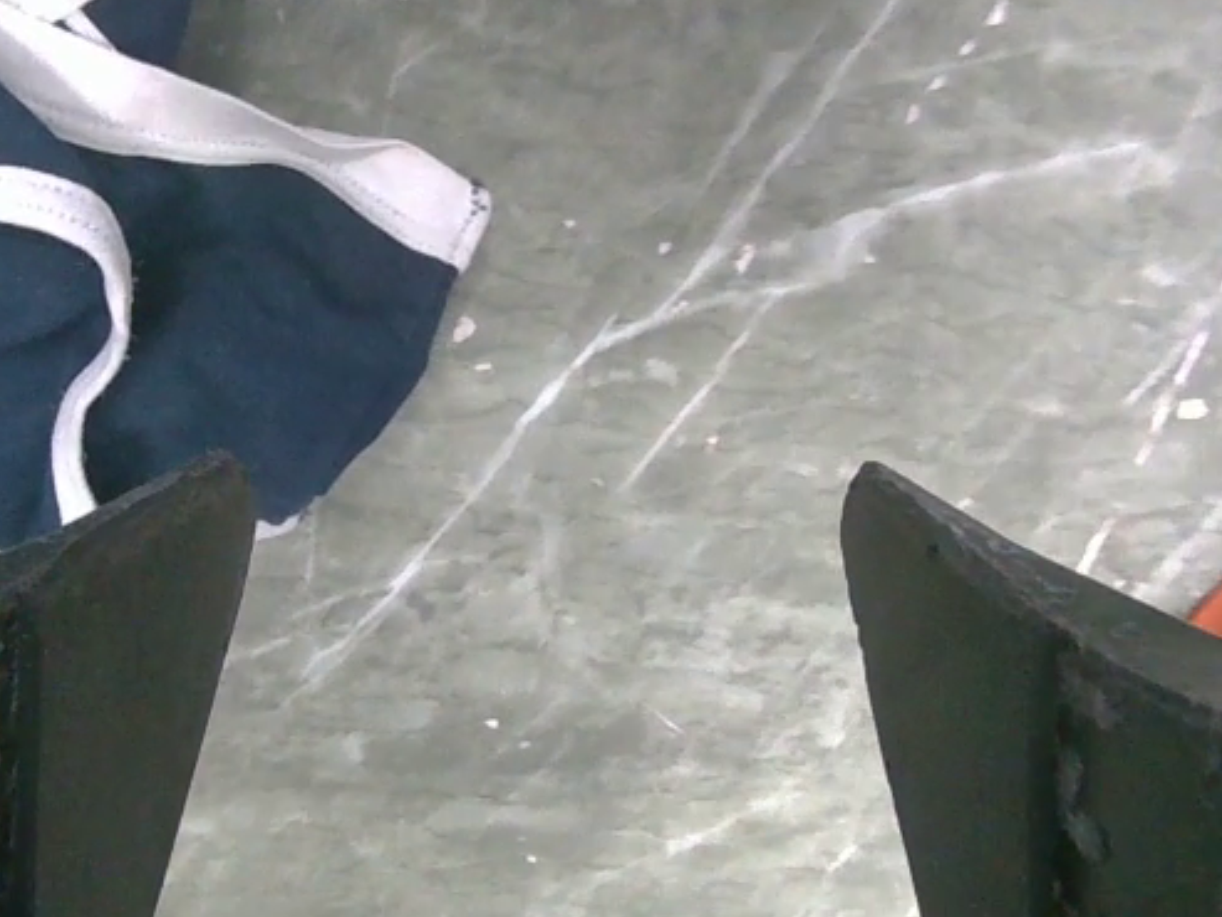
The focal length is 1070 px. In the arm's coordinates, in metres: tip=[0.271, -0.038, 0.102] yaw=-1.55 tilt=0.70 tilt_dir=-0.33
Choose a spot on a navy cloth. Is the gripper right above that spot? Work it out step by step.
Navy cloth: pixel (8, 169)
Going straight down, the gripper lands at: (440, 330)
Gap right in the picture ~ -0.071 m
Gap up in the picture ~ 0.040 m
Picture right, in the arm's axes = (cos(yaw), sin(yaw)) = (cos(-1.55), sin(-1.55)) = (0.021, -1.000)
Picture up, in the arm's axes = (-sin(yaw), cos(yaw)) = (1.000, 0.021)
Move = gap right * picture right + gap up * picture up = -0.071 * (0.021, -1.000) + 0.040 * (1.000, 0.021) = (0.039, 0.072) m
Target = tip + move = (0.271, -0.038) + (0.039, 0.072) = (0.310, 0.034) m
Distance to move = sqrt(0.039**2 + 0.072**2) = 0.082 m
Lined up (within 0.02 m)? 0.082 >= 0.02, so no
